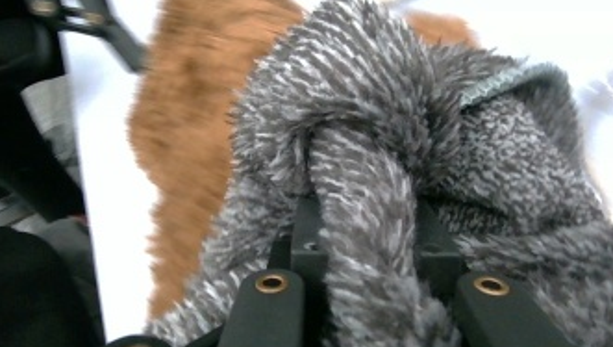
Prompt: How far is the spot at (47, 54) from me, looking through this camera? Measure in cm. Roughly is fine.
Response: Approx. 41 cm

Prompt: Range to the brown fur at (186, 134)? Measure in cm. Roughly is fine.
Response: Approx. 19 cm

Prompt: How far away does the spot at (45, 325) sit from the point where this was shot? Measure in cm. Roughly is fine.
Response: Approx. 28 cm

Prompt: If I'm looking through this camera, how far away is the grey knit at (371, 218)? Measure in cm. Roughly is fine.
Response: Approx. 8 cm

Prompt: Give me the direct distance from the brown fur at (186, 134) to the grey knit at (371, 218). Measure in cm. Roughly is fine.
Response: Approx. 13 cm

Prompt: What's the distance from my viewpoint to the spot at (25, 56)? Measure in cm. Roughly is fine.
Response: Approx. 39 cm

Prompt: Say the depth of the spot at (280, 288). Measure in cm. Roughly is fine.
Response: Approx. 7 cm

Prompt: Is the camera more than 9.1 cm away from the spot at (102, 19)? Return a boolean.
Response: True

